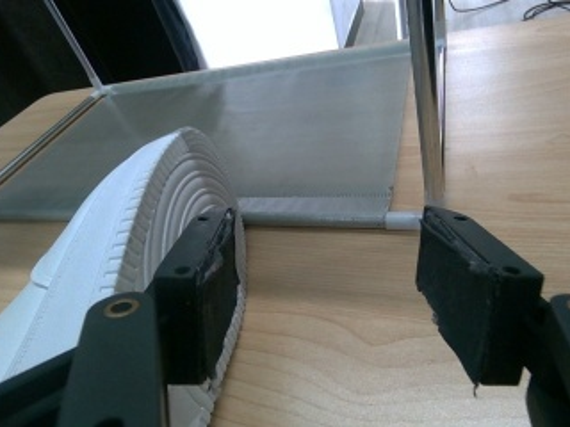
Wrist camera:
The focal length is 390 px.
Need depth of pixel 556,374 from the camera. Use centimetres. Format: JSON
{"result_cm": 6.0}

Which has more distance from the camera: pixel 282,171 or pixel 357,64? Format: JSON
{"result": "pixel 357,64"}

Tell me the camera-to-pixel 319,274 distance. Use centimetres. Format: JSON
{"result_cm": 23.4}

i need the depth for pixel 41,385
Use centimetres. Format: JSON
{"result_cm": 6.1}

